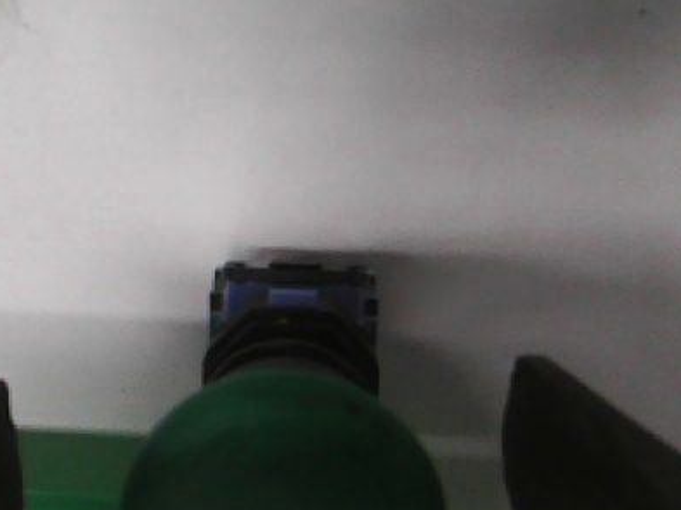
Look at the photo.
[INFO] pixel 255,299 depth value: 0.150 metres
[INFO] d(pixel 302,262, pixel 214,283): 0.019 metres
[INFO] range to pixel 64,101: 0.166 metres
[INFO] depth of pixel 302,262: 0.173 metres
